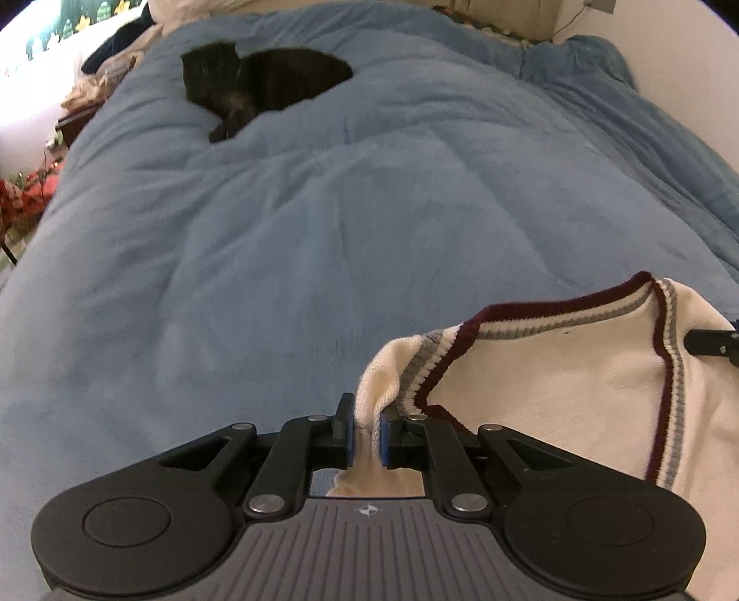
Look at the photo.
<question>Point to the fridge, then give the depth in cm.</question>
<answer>I can't see the fridge here.</answer>
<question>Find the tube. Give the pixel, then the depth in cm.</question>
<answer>I can't find the tube in this picture.</answer>
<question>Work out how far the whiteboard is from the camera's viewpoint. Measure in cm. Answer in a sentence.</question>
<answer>I'd need a view that shows the whiteboard, and this one doesn't.</answer>
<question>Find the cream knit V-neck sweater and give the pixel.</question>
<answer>x=553, y=384</answer>
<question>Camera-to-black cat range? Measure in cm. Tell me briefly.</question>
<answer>49.6 cm from the camera.</answer>
